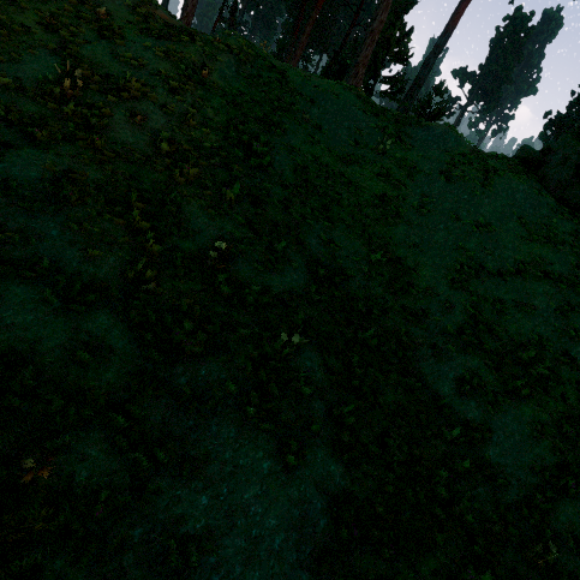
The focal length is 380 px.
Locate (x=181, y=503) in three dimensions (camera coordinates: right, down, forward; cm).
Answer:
(-162, 322, 559)

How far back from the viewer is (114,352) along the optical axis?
6.71m

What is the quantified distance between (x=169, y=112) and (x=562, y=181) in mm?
17066

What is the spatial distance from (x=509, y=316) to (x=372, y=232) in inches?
213

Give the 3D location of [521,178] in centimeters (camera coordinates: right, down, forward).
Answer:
(992, -472, 1645)

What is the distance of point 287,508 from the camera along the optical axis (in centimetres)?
590

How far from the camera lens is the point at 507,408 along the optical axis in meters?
10.0

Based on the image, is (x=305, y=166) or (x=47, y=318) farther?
(x=305, y=166)

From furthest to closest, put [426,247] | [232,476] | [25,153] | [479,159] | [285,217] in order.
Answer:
[479,159] → [426,247] → [285,217] → [25,153] → [232,476]

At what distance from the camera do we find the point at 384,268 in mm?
12982

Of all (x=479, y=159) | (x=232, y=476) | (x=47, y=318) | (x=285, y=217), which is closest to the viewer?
(x=232, y=476)

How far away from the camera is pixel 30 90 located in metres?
10.9

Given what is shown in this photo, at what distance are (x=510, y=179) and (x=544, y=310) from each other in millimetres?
6395

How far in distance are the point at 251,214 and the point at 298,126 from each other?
616 centimetres

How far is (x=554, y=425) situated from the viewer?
394 inches

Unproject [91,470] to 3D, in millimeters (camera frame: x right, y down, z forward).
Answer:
(-2847, 2606, 5462)

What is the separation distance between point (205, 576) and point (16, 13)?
16.0 m

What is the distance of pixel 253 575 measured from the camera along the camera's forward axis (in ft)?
17.4

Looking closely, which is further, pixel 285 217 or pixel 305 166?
pixel 305 166

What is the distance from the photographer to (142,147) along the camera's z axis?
11.5 meters

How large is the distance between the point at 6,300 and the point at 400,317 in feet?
32.0

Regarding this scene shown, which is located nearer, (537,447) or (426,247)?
(537,447)

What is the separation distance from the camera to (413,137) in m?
18.0
